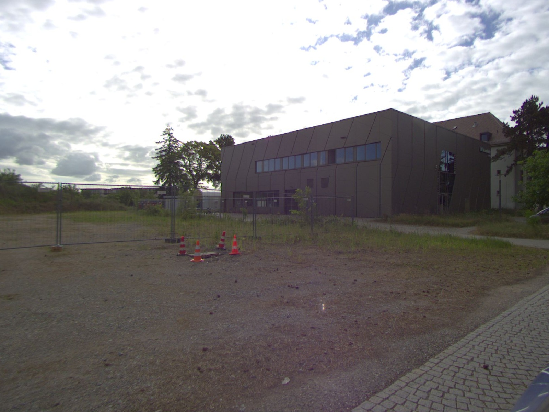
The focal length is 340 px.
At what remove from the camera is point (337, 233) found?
1564 cm

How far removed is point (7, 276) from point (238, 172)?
43.5 meters

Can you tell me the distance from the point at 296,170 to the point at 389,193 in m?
12.7

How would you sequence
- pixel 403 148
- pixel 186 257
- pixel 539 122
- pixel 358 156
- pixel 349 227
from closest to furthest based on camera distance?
pixel 186 257 < pixel 349 227 < pixel 403 148 < pixel 358 156 < pixel 539 122

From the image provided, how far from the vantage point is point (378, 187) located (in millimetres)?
32317

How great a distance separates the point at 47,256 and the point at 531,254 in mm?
14145

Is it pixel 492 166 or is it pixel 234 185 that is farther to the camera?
pixel 492 166

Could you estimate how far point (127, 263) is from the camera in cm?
826

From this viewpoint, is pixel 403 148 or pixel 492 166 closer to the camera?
pixel 403 148

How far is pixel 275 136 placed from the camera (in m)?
43.8

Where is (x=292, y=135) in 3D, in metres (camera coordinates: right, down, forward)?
(2.23, -8.24, 41.18)

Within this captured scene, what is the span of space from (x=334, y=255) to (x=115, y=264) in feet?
19.0

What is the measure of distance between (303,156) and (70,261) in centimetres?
3371

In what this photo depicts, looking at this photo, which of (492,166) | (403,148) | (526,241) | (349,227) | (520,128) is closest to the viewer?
(526,241)

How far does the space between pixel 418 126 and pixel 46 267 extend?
114 ft

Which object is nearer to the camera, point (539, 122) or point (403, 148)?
point (403, 148)

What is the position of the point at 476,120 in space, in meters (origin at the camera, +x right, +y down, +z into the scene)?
(39.72, -16.17, 66.36)

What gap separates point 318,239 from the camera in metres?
14.1

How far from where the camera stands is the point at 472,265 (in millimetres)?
8586

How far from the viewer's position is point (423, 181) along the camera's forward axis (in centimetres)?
3528

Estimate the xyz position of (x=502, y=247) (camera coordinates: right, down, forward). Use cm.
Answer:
(786, 136, 1167)

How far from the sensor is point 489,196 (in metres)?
48.1

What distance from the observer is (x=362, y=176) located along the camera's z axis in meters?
33.8
